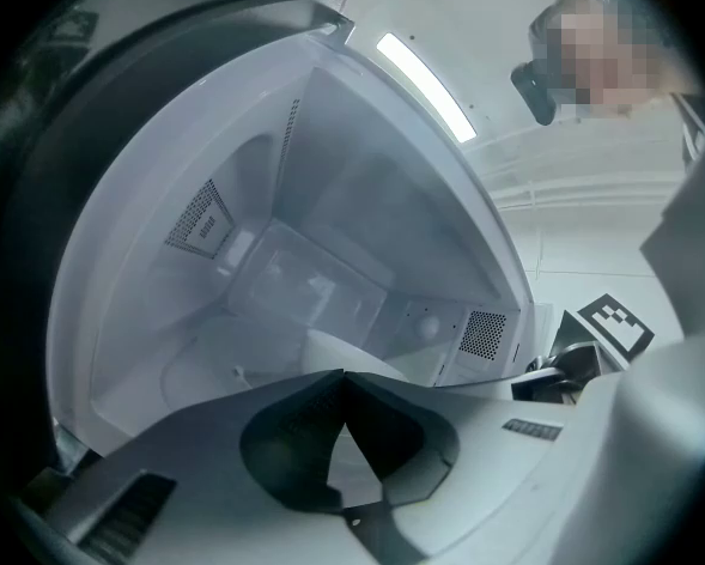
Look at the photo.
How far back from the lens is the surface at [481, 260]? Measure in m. 0.136 m
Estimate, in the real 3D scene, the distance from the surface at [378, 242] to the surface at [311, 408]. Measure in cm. 18.4 cm
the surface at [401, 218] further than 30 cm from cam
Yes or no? no
